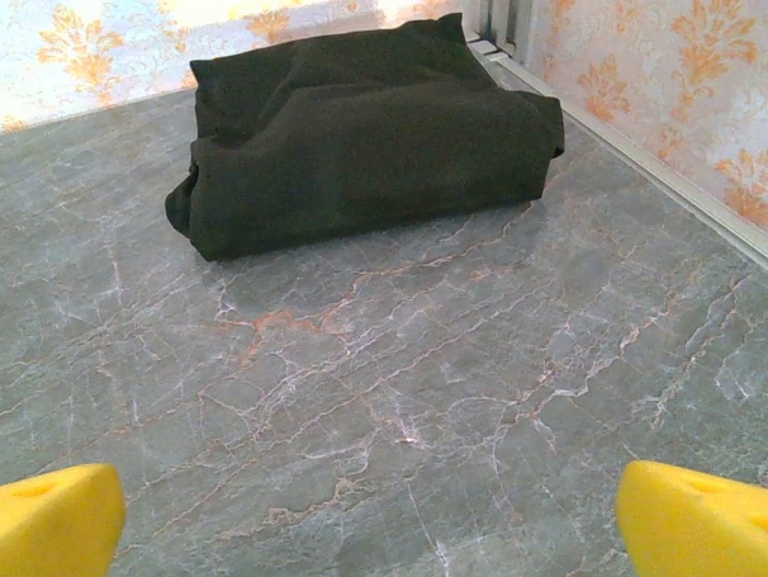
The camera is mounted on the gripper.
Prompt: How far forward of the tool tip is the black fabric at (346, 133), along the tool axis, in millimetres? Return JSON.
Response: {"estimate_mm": 168}

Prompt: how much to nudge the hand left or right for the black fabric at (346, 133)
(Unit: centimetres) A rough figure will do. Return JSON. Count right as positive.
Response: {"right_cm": -1}

